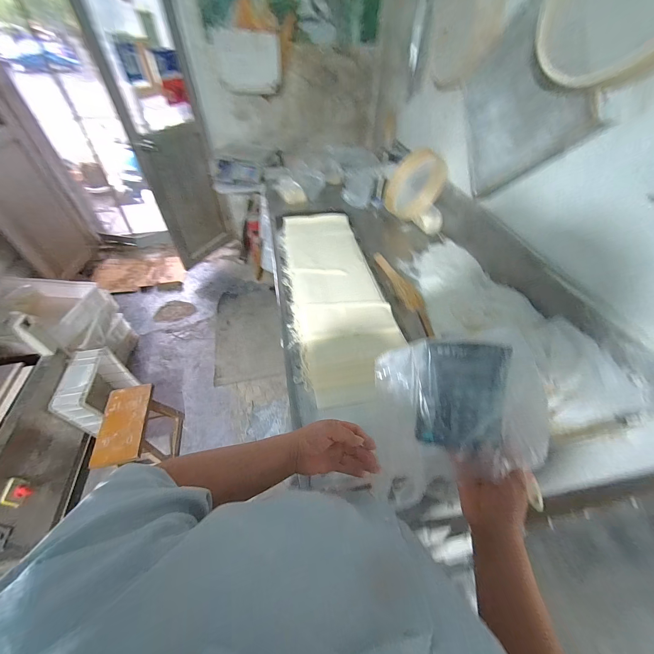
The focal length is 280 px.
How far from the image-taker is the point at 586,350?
646mm

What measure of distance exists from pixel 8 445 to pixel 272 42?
6.580 ft

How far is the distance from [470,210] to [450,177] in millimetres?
191

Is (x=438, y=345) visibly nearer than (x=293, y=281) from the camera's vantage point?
Yes

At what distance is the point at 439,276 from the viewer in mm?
1028

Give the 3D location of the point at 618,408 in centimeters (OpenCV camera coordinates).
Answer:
(64.6, 18.0, 62.2)

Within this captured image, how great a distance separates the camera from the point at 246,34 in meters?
1.388

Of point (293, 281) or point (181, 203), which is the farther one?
point (181, 203)

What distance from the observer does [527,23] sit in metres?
0.716

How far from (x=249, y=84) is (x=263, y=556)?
2.032m

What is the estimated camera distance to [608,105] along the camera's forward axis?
0.610 meters

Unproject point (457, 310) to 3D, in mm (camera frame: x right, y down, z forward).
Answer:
(422, -54, 904)

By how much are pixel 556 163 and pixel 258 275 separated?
5.626 feet

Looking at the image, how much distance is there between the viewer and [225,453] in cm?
36.8

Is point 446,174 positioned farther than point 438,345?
Yes

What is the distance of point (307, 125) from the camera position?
67.53 inches

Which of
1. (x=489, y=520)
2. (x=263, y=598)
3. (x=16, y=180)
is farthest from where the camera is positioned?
(x=16, y=180)

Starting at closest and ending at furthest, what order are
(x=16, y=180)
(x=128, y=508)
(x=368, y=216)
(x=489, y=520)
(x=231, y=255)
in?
(x=128, y=508)
(x=489, y=520)
(x=368, y=216)
(x=16, y=180)
(x=231, y=255)

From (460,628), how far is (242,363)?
1479 millimetres

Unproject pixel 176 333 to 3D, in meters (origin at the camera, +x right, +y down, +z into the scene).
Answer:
(-0.914, 0.042, 1.710)

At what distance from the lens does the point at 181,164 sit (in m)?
1.674

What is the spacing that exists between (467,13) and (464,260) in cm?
77.2

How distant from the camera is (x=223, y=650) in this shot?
0.423 feet
